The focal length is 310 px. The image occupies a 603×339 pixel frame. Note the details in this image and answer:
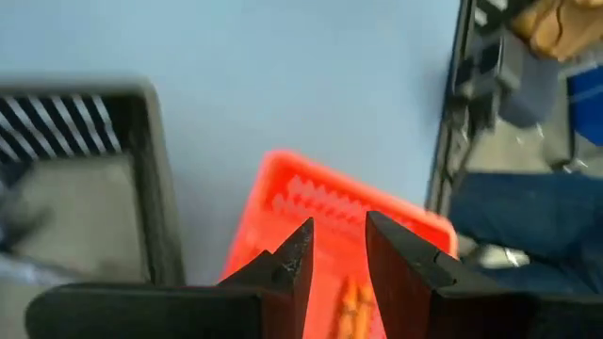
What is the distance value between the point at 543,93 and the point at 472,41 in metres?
0.838

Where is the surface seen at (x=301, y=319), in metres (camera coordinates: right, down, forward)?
(-0.001, 0.036, 0.075)

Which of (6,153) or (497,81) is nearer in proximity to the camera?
(6,153)

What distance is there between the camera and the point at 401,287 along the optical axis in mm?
73

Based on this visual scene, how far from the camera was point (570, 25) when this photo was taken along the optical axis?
3.043 feet

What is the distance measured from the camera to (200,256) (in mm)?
172

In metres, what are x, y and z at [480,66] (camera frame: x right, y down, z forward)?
(0.150, -0.090, 0.256)

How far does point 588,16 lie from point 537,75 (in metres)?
0.214

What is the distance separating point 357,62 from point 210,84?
0.124 m

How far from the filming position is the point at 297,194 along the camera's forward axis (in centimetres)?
16.6

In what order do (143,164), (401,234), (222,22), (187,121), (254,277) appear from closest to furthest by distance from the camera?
(254,277), (401,234), (143,164), (187,121), (222,22)

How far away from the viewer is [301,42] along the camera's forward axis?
0.779 feet

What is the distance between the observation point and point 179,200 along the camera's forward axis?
0.175m

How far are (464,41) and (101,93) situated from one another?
34.0cm

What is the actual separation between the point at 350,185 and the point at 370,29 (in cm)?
18.3

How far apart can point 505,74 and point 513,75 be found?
1.0 centimetres

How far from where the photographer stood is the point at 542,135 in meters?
1.575

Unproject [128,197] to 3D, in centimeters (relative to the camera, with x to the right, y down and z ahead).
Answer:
(-9.4, 1.3, 16.2)

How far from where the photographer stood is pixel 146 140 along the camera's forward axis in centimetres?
13.4

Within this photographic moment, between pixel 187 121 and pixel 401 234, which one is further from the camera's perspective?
pixel 187 121

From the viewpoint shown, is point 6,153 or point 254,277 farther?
point 6,153

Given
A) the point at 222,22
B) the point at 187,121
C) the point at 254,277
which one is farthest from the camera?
the point at 222,22

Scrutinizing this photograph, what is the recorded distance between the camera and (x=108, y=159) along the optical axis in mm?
162
